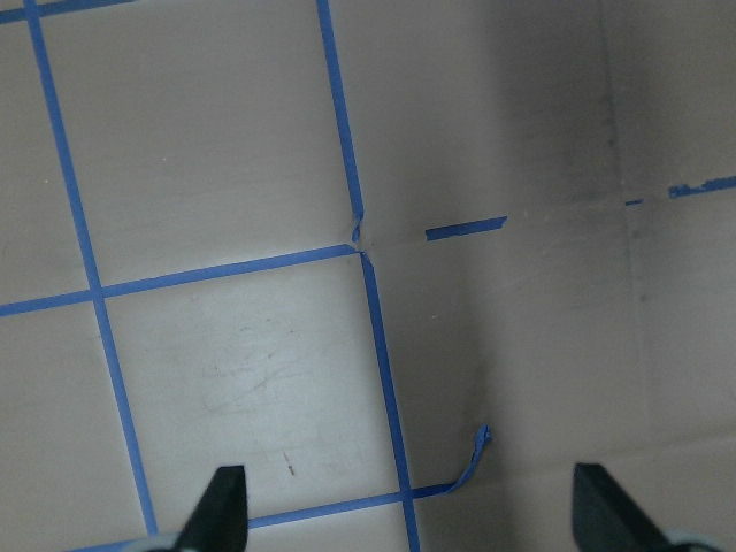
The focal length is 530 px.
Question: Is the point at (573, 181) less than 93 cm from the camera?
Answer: Yes

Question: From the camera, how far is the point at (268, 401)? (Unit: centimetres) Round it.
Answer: 49 cm

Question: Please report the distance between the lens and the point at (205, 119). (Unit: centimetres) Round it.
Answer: 46 cm

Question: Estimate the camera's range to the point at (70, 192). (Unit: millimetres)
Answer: 461 mm

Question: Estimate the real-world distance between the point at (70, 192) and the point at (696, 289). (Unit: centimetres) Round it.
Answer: 57 cm

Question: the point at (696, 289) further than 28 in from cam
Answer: No

